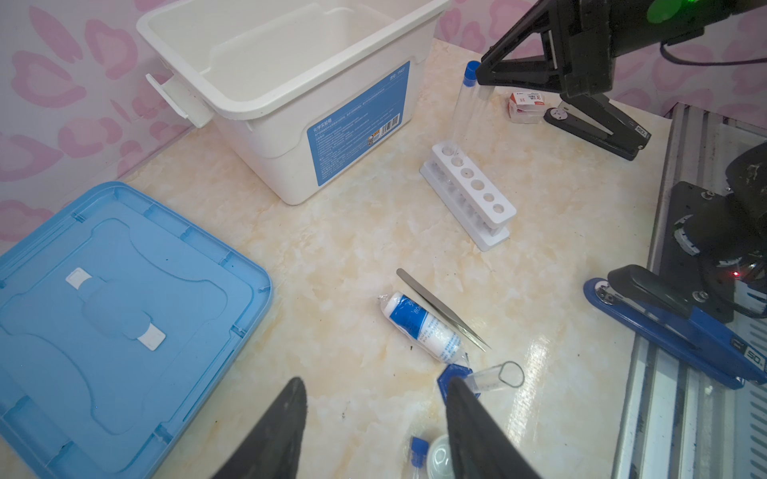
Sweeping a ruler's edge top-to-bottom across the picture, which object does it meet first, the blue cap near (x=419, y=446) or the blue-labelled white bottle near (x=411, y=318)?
The blue-labelled white bottle.
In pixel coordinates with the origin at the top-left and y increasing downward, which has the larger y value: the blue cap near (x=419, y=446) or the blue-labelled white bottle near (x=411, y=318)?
The blue cap.
